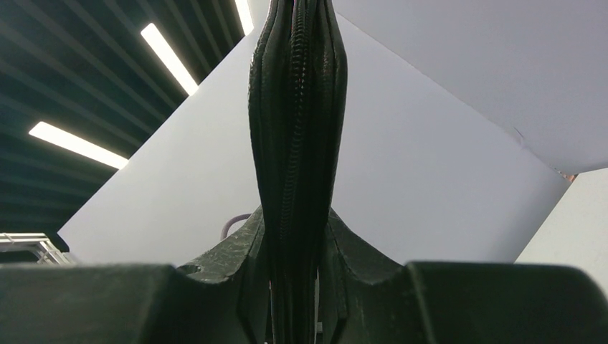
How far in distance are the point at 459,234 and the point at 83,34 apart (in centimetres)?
321.5

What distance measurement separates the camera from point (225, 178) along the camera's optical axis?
0.861m

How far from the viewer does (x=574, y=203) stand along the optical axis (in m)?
0.703

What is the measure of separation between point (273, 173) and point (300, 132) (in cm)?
1.6

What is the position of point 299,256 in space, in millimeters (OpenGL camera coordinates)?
(-1, -30, -110)

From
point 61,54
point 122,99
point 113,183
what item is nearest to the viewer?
point 113,183

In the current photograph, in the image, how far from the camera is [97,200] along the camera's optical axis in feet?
2.831

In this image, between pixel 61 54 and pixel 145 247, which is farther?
pixel 61 54

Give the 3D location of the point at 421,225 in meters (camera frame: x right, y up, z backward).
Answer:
(0.313, -0.140, -0.807)

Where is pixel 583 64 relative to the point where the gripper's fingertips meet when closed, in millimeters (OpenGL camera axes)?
(524, 216, -419)

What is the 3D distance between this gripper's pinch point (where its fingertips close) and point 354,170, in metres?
0.709

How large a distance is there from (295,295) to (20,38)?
3.258m

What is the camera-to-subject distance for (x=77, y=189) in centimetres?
347.0

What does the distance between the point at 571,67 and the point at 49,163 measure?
3.901 m

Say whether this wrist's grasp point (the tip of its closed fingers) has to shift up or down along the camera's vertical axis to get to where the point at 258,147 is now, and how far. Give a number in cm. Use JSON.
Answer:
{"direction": "up", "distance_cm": 2.6}

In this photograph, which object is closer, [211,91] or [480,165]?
[480,165]

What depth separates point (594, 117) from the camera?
634mm

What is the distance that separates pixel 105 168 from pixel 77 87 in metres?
1.068

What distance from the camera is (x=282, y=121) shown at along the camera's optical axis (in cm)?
9.5

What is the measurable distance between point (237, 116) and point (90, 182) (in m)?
3.482

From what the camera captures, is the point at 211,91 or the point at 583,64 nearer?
the point at 583,64

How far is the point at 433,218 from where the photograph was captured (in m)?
0.810

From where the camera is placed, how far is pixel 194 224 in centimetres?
83.8

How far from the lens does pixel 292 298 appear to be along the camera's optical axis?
0.115m

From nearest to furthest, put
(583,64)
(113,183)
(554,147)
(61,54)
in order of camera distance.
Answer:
(583,64) → (554,147) → (113,183) → (61,54)

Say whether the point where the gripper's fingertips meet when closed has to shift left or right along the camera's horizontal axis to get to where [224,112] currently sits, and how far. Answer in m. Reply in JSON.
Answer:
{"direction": "left", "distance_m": 0.221}

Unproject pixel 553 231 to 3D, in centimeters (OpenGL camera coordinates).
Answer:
(56.8, -13.5, -69.4)
